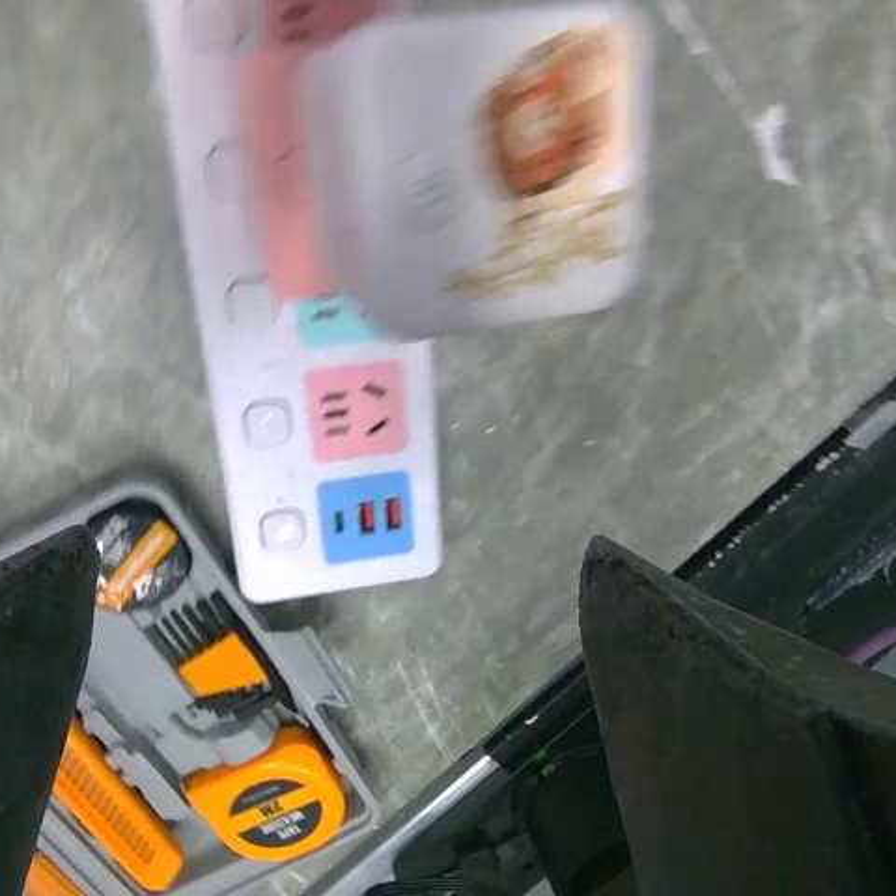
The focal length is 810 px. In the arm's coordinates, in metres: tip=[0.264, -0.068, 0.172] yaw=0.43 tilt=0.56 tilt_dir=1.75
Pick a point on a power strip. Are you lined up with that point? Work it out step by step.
Power strip: pixel (322, 391)
Going straight down, the gripper lands at: (294, 370)
Gap right in the image: about 0.009 m
Gap up in the image: about -0.007 m
Image right, in the arm's axes = (cos(yaw), sin(yaw)) = (cos(0.43), sin(0.43)) = (0.909, 0.417)
Image up, in the arm's axes = (-sin(yaw), cos(yaw)) = (-0.417, 0.909)
Move = gap right * image right + gap up * image up = 0.009 * (0.909, 0.417) + (-0.007) * (-0.417, 0.909) = (0.011, -0.003) m
Goal = tip + move = (0.264, -0.068) + (0.011, -0.003) = (0.275, -0.071) m
Length of the move = sqrt(0.011^2 + (-0.003)^2) = 0.011 m
Lined up (within 0.02 m)? 0.011 < 0.02, so yes
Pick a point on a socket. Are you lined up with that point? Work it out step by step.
Socket: pixel (364, 503)
Going straight down, the gripper lands at: (294, 370)
Gap right in the image: about 0.025 m
Gap up in the image: about -0.052 m
Image right, in the arm's axes = (cos(yaw), sin(yaw)) = (cos(0.43), sin(0.43)) = (0.909, 0.417)
Image up, in the arm's axes = (-sin(yaw), cos(yaw)) = (-0.417, 0.909)
Move = gap right * image right + gap up * image up = 0.025 * (0.909, 0.417) + (-0.052) * (-0.417, 0.909) = (0.044, -0.037) m
Goal = tip + move = (0.264, -0.068) + (0.044, -0.037) = (0.308, -0.105) m
Length of the move = sqrt(0.044^2 + (-0.037)^2) = 0.057 m
Lined up (within 0.02 m)? 0.057 >= 0.02, so no
